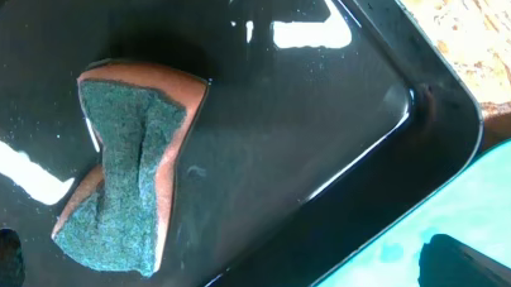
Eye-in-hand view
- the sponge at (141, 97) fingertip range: 8 centimetres
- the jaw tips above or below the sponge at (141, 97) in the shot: below
